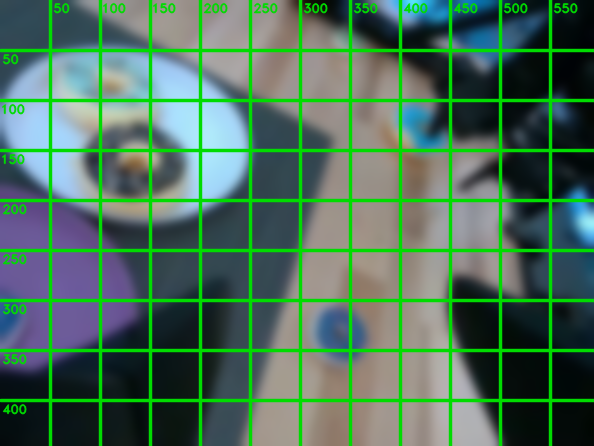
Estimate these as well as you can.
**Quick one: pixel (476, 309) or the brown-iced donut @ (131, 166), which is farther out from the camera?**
Of the brown-iced donut @ (131, 166) and pixel (476, 309), the one sitting further away is the brown-iced donut @ (131, 166).

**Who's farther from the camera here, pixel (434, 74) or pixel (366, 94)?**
When pixel (434, 74) and pixel (366, 94) are compared by camera distance, the farther is pixel (366, 94).

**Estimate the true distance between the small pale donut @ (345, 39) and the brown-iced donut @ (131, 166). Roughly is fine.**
As the crow flies, the small pale donut @ (345, 39) to the brown-iced donut @ (131, 166) is 43 centimetres.

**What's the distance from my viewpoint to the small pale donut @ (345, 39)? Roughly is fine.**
The camera depth at the small pale donut @ (345, 39) is 62 centimetres.

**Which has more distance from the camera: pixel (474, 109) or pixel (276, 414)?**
Seen from the camera, of pixel (276, 414) and pixel (474, 109) the further one is pixel (474, 109).

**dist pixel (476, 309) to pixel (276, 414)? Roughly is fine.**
The 3D distance between pixel (476, 309) and pixel (276, 414) comes to 24 centimetres.

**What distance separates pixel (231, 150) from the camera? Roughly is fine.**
The z-distance from the camera to pixel (231, 150) is 39 centimetres.

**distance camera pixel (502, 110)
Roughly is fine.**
The range from the camera to pixel (502, 110) is 39 centimetres.

